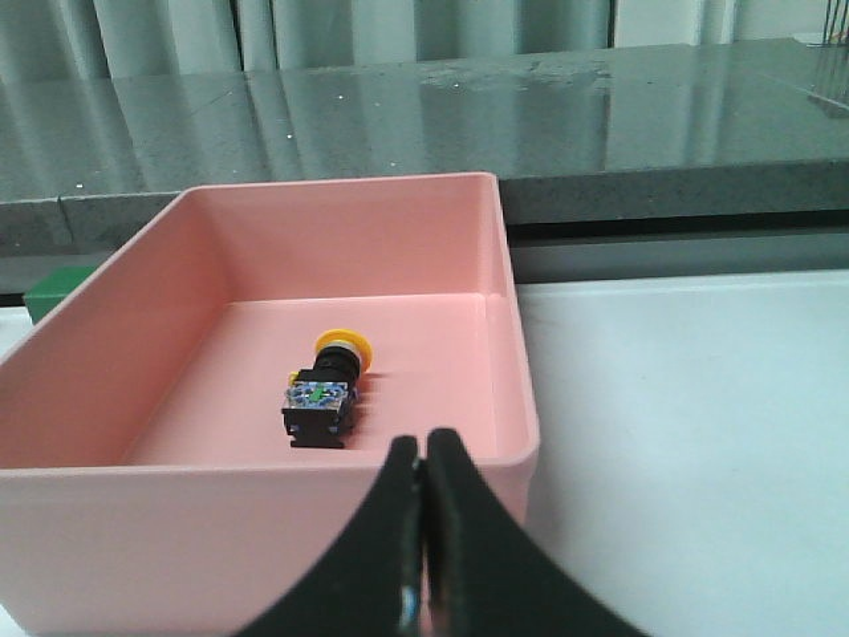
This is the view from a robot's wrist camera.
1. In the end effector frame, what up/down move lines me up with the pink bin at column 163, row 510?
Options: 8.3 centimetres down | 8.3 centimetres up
8.3 centimetres down
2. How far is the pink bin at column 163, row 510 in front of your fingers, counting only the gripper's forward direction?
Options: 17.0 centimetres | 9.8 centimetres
9.8 centimetres
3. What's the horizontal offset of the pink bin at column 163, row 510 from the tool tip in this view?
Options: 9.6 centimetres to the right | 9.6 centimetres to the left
9.6 centimetres to the left
